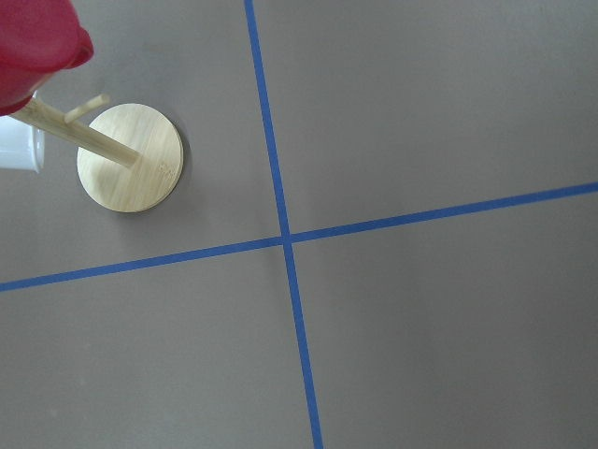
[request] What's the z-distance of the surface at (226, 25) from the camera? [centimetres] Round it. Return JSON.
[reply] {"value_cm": 52}
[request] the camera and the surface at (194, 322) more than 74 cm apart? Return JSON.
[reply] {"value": false}
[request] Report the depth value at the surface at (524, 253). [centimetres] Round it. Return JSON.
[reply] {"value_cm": 47}
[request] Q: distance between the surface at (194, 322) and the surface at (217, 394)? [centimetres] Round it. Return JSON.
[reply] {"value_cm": 8}
